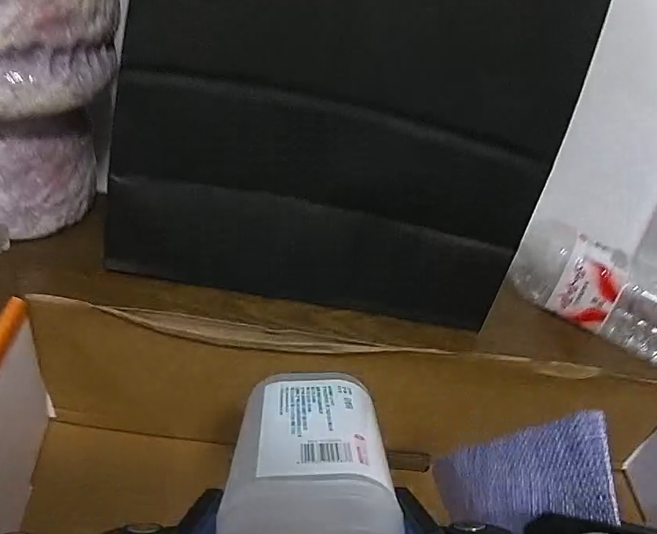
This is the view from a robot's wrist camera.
What's the camera depth reading for the spot at pixel (159, 436)? No need to be exact. Answer in a sentence.
In camera coordinates, the spot at pixel (159, 436) has a depth of 25 cm.
How far is the spot at pixel (472, 86) from me, looking through this camera? No need to be exact. Answer in a sentence.
In this image, the depth of the spot at pixel (472, 86) is roughly 31 cm.
The spot at pixel (355, 325) is less than 50 cm from camera, true?
yes
